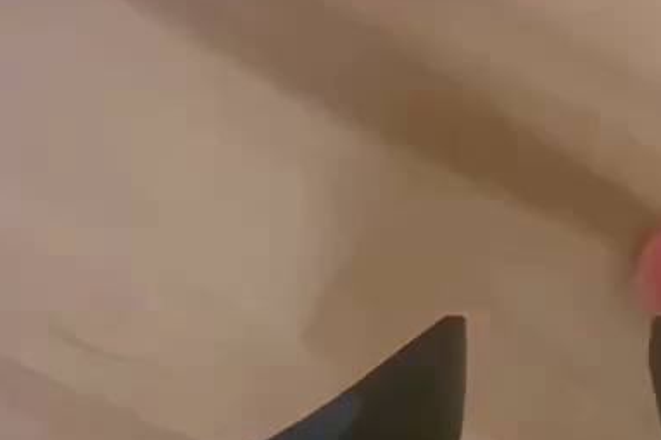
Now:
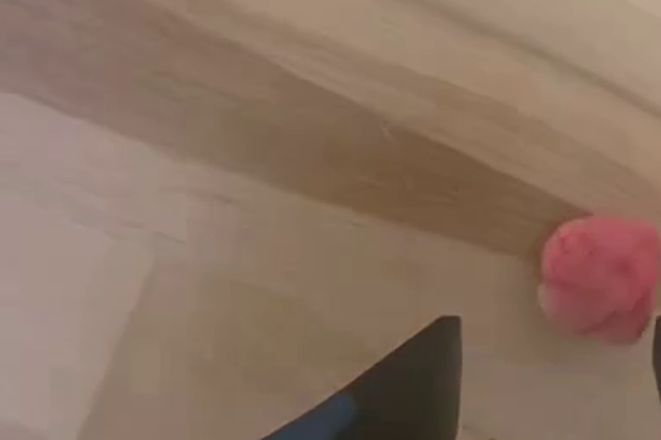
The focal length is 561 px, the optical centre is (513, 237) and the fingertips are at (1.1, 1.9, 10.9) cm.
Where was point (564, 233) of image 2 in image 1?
[655, 244]
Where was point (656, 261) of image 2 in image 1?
out of view
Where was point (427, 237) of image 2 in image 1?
[553, 226]
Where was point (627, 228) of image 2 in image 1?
out of view
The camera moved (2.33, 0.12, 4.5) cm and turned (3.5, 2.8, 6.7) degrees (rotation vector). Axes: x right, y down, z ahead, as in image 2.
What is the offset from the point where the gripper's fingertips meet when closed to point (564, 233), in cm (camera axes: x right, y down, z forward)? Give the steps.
Match in image 1: (655, 244)
Lens distortion: small
Corrected for the turn = (655, 244) rotated by (-3.5, -2.8, -6.7) degrees = (628, 263)
Shift in x = 628 - 564 = 64 px
Pixels from centre = 628 - 513 = 115 px
Depth = (focal length * move right - pixels from centre * move ahead) / shift = (561 * 2.33 - 115 * 4.5) / 64 = (1307.13 - 517.5) / 64 = 789.63 / 64 = 12.3 cm
Right of the camera = (x - centre x) * depth / focal length = (564 - 513) * 12.3 / 561 = 1.1 cm
Down from the camera = (y - centre y) * depth / focal length = (233 - 237) * 12.3 / 561 = -0.1 cm
From the fingertips = (right, down, depth) - fingertips = (1.1, -0.1, 12.3) - (1.1, 1.9, 10.9) = (0.0, -2.0, 1.4) cm
If I closed now, would that point be between the fingertips? no
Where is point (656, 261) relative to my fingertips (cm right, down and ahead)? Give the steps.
Match in image 1: out of view, so can't triangulate
Estimated depth ≈ 13.0 cm
Right of the camera = (x - centre x) * depth / focal length = (656 - 513) * 13.0 / 561 = 3.3 cm
Down from the camera = (y - centre y) * depth / focal length = (261 - 237) * 13.0 / 561 = 0.6 cm
From the fingertips = (right, down, depth) - fingertips = (3.3, 0.6, 13.0) - (1.1, 1.9, 10.9) = (2.2, -1.3, 2.1) cm
If I closed now, would that point be between the fingertips? no
